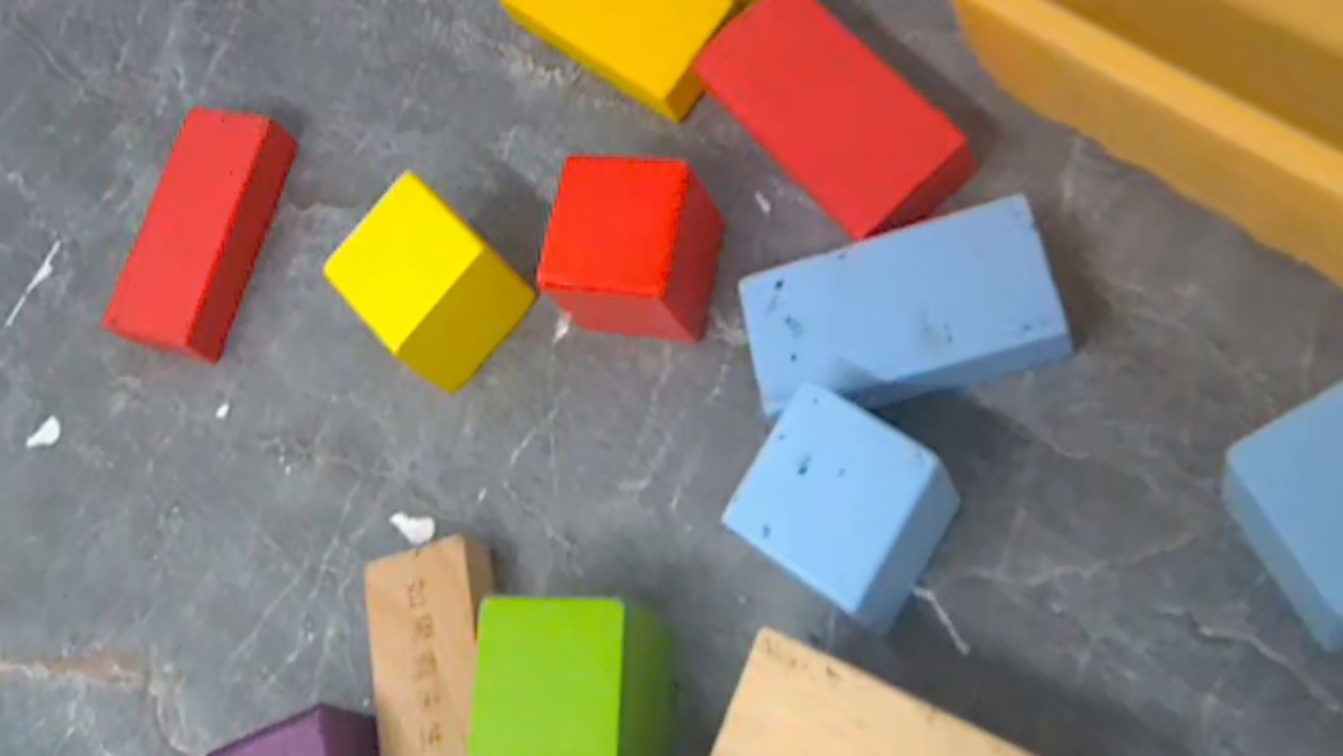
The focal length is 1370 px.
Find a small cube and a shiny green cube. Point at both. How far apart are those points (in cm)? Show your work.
Small cube: at (840, 504), depth ≈ 24.5 cm
Shiny green cube: at (563, 681), depth ≈ 25.2 cm
Offset across the image ≈ 5.9 cm
Depth offset = 25.2 - 24.5 = 0.7 cm
Distance = √(offset across the image² + depth offset²) = √(5.9² + 0.7²) = 5.9 cm
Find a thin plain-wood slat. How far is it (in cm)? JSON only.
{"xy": [441, 754], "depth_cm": 27.2}
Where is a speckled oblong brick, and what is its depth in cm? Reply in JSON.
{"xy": [901, 300], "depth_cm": 27.1}
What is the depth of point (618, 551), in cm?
28.9
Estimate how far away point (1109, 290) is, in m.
0.271
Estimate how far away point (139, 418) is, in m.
0.352
